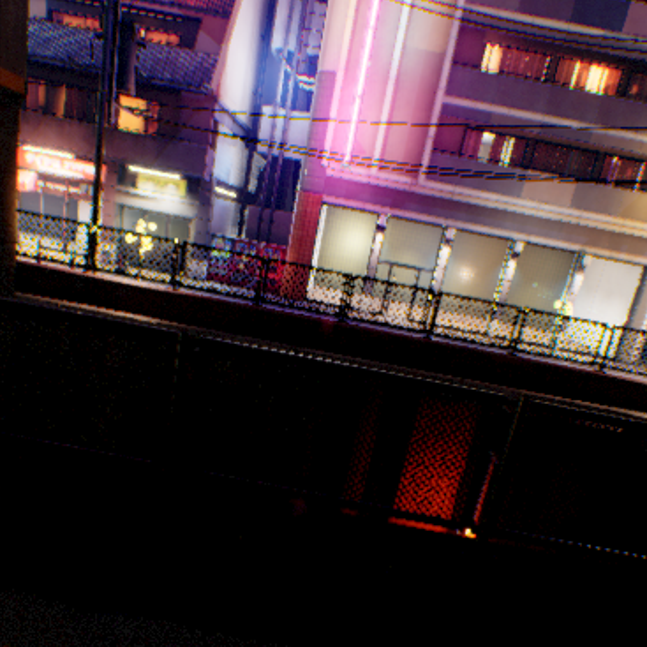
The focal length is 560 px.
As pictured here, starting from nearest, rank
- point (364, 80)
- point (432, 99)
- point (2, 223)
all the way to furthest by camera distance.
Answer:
point (2, 223), point (364, 80), point (432, 99)

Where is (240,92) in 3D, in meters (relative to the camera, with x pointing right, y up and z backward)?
(-3.82, 10.33, -27.56)

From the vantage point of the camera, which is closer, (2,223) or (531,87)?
(2,223)

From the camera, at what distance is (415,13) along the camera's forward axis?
23.4m

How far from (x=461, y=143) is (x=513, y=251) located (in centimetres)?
511

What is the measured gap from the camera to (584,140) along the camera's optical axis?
23.6m

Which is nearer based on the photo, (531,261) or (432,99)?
(432,99)

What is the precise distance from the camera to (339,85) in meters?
23.6

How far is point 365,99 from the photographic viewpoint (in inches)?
942

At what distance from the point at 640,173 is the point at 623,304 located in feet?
18.0

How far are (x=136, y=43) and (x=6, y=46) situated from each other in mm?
3934

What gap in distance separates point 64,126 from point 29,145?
5.60 feet

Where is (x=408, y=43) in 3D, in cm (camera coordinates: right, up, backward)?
(325, 1058, -2357)

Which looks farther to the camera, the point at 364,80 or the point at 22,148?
the point at 22,148

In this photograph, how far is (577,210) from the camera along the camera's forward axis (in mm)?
24046

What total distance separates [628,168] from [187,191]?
18.7m

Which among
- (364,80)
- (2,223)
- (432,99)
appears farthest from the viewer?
(432,99)

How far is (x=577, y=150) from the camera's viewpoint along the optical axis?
25.2m

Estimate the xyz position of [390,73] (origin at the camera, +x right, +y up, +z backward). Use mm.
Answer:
(2573, 9455, -23447)

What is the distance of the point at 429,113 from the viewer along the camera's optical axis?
2389 cm

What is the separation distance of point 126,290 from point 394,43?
15.3 meters

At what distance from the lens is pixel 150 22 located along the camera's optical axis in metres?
25.9

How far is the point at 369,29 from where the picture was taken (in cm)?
2198
